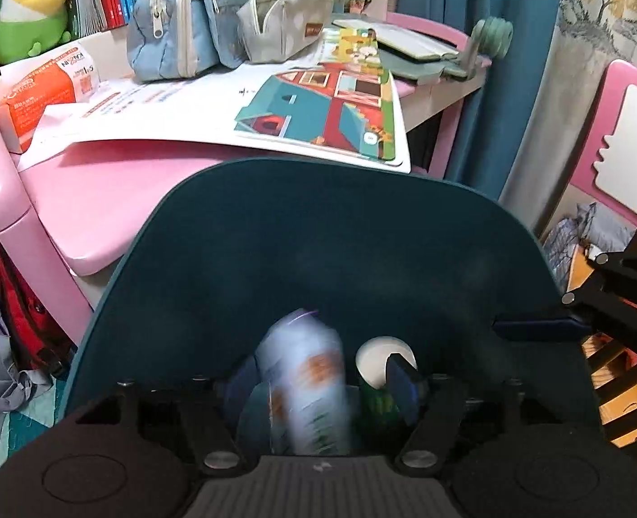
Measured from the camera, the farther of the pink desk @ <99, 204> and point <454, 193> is point <454, 193>.
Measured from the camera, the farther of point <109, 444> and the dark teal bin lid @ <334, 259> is the dark teal bin lid @ <334, 259>.
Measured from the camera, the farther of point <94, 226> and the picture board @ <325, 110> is the picture board @ <325, 110>.
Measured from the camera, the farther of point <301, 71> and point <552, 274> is point <301, 71>.
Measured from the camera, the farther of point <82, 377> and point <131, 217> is point <131, 217>.
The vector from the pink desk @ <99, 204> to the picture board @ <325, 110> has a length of 7 inches.
